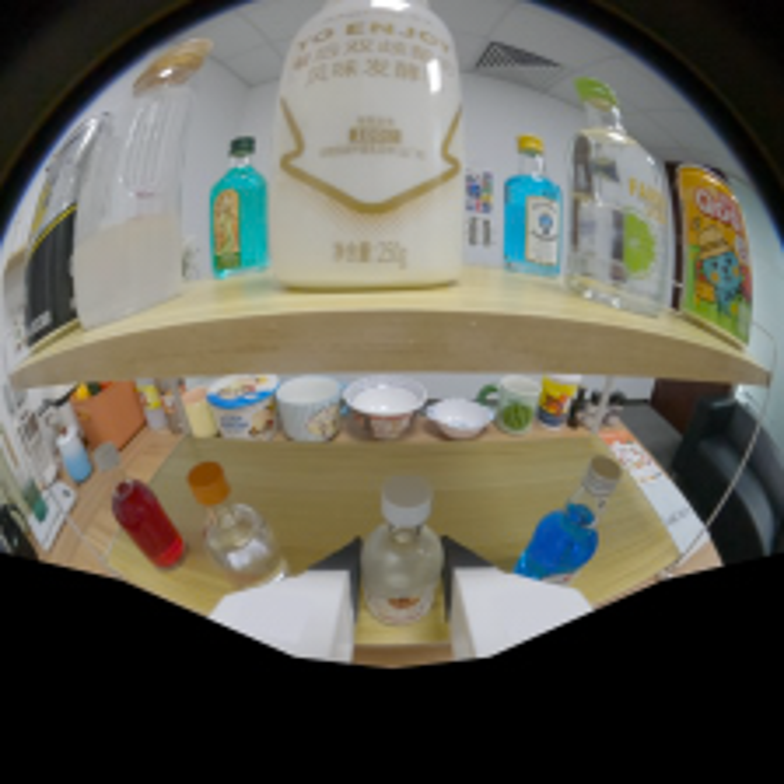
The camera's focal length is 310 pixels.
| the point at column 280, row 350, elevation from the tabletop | 6.4 inches |
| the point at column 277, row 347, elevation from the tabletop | 6.4 inches |
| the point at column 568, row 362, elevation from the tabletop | 6.3 inches |
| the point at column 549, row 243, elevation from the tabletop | 7.5 inches |
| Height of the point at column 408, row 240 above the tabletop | 7.1 inches |
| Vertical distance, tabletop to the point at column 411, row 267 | 6.9 inches |
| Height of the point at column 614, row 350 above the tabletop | 6.5 inches |
